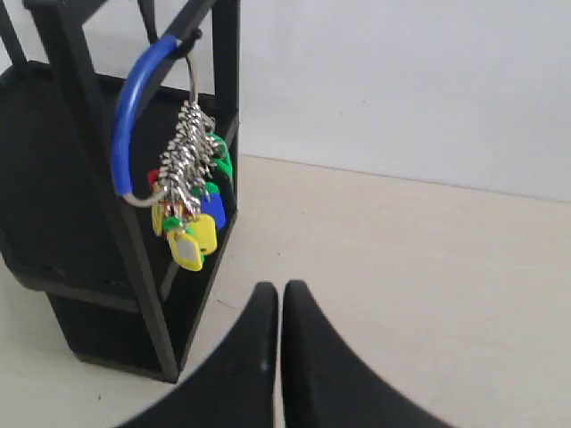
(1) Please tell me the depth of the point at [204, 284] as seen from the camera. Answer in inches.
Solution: That's 19.2 in.
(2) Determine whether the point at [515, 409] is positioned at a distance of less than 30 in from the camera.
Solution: yep
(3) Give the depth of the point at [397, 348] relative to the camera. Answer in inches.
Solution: It's about 18.7 in away.
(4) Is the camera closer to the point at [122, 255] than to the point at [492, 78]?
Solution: yep
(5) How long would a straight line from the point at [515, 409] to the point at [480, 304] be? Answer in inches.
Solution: It's about 4.5 in.
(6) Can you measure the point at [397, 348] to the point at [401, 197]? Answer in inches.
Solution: Just about 8.7 in.
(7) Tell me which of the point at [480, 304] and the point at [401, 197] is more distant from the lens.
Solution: The farther one is the point at [401, 197].
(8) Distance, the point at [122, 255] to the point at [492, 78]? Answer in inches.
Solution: That's roughly 17.3 in.
